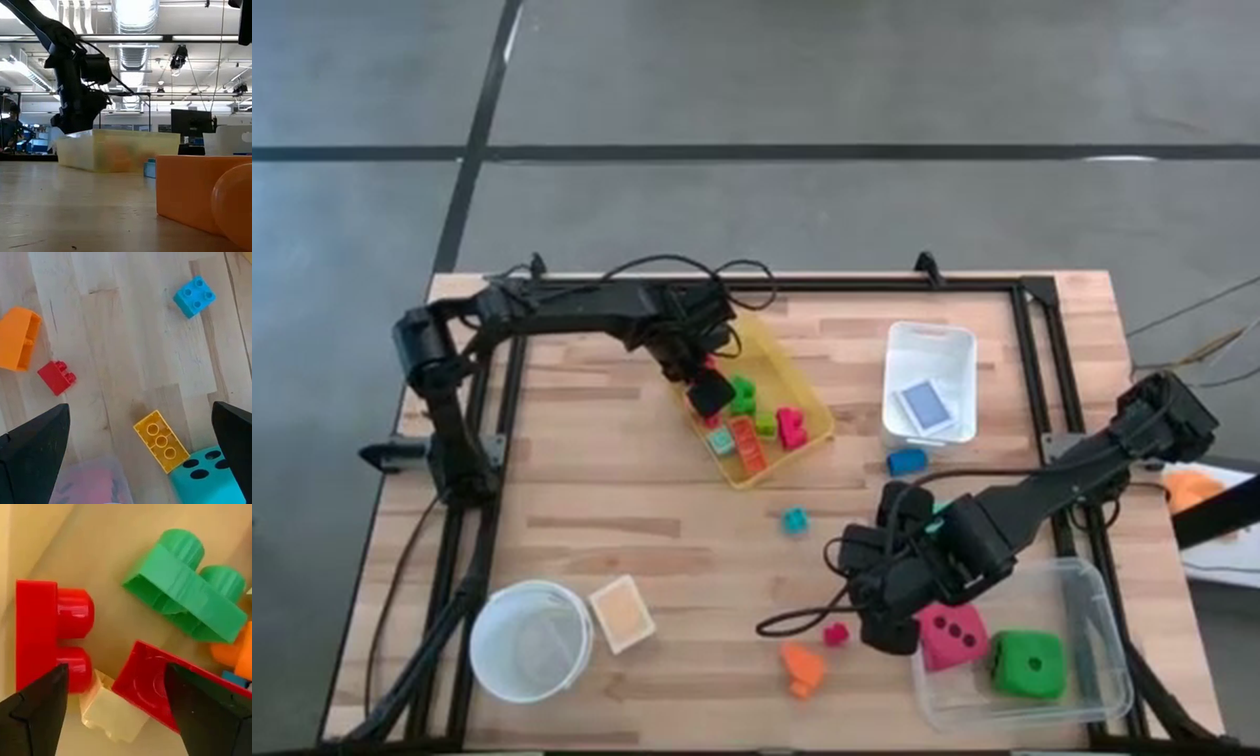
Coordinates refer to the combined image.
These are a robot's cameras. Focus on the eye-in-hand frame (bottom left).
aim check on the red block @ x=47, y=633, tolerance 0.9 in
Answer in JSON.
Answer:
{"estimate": false}
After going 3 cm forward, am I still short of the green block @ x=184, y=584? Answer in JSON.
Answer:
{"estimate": false}
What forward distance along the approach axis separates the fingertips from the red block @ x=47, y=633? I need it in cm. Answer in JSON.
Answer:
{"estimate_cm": 0.6}
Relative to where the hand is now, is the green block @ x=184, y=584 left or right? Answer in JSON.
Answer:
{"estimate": "right"}
